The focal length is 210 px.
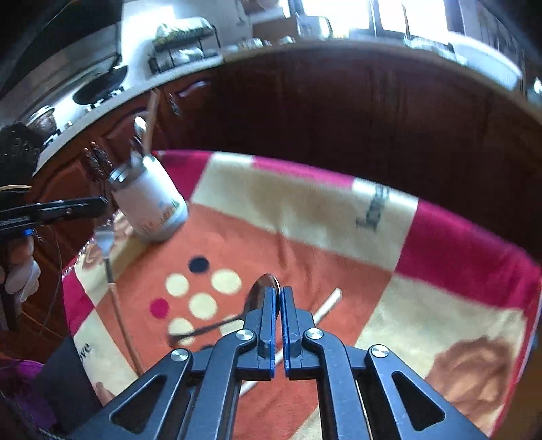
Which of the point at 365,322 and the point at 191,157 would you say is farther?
the point at 191,157

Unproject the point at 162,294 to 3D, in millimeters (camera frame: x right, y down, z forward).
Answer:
(-150, 74, 249)

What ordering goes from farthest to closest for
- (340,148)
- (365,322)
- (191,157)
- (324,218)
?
1. (340,148)
2. (191,157)
3. (324,218)
4. (365,322)

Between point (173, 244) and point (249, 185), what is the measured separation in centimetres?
15.1

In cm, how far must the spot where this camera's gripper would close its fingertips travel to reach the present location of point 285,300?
2.5

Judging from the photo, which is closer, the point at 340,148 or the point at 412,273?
the point at 412,273

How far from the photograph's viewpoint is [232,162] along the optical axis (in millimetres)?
331

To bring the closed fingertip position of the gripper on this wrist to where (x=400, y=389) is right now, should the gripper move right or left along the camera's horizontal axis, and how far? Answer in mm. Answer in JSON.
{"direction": "right", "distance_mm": 43}

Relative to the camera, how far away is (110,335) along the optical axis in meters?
0.213

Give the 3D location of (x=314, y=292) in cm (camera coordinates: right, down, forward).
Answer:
(4.4, 5.7, 21.9)

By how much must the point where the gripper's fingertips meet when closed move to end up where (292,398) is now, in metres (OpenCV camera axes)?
(0.016, 0.109, 0.022)

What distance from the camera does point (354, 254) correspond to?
0.225 meters

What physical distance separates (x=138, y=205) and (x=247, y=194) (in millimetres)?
169

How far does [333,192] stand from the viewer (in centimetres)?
24.8

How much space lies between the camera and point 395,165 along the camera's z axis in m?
0.758

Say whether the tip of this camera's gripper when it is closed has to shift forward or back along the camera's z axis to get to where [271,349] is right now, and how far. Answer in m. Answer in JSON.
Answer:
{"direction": "back", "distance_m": 0.055}

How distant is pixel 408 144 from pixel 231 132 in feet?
3.179

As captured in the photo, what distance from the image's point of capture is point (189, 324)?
21.8 cm

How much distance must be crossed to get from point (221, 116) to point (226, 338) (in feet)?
4.007

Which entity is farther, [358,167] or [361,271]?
[358,167]

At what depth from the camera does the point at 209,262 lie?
27.1 cm

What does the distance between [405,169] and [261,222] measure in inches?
31.25

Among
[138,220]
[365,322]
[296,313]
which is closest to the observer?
[296,313]

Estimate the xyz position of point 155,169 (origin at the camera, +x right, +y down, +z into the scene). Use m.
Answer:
(-0.176, -0.107, 0.265)

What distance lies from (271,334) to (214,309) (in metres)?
0.166

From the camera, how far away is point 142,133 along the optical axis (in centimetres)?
25.6

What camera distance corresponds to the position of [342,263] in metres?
0.226
